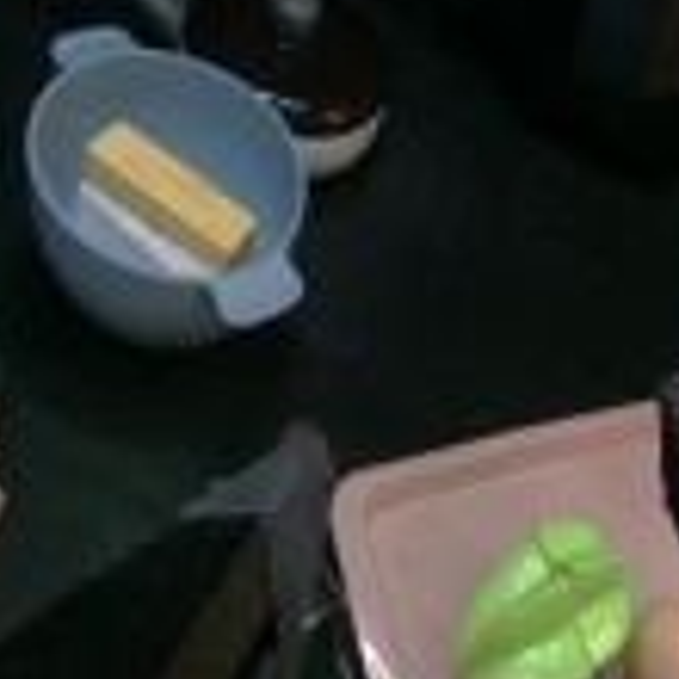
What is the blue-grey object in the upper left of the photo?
A bowl with two handles

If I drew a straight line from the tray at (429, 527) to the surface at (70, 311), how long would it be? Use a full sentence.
The straight-line distance between the tray at (429, 527) and the surface at (70, 311) is 0.16 m.

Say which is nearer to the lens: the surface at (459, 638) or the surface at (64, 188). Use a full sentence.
From the camera's viewpoint, the closer of the surface at (459, 638) and the surface at (64, 188) is the surface at (459, 638).

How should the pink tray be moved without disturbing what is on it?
Grip it firmly by the rim and keep it level while moving it slowly.

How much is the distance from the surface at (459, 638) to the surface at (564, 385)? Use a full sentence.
Between the surface at (459, 638) and the surface at (564, 385), the distance is 0.14 m.

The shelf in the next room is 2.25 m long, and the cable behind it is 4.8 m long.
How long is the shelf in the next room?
The shelf in the next room is 2.25 m long.

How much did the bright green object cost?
Can't tell from the photo

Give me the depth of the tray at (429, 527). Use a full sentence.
The distance from the camera to the tray at (429, 527) comes out to 0.39 m.

